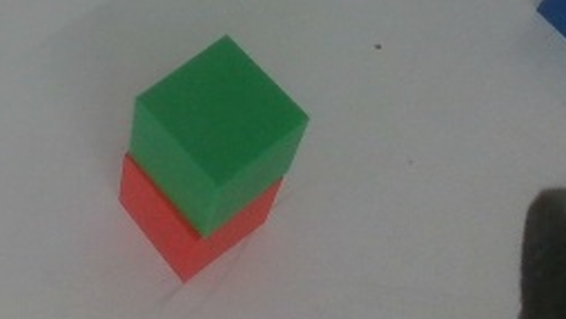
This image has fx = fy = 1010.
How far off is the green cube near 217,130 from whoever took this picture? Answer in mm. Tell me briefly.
In this image, the depth of the green cube near 217,130 is roughly 391 millimetres.
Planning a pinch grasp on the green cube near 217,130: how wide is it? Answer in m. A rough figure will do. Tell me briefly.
To fit around the green cube near 217,130, the fingers should spread 0.07 metres.
